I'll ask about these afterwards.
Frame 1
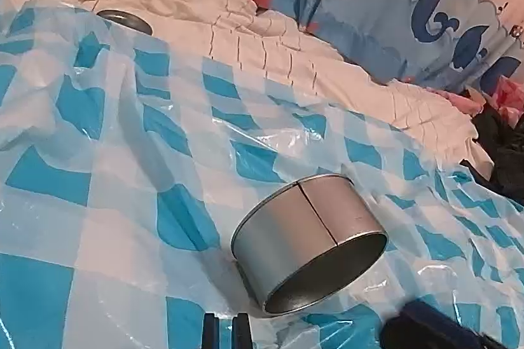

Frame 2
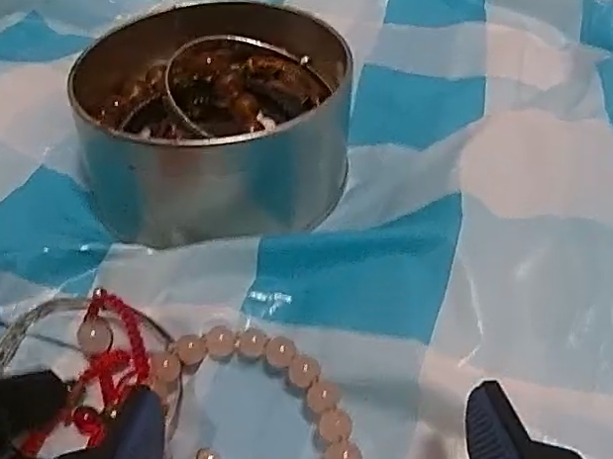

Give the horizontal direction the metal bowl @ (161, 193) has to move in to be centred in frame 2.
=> right
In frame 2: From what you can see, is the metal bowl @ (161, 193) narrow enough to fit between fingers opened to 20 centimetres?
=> yes
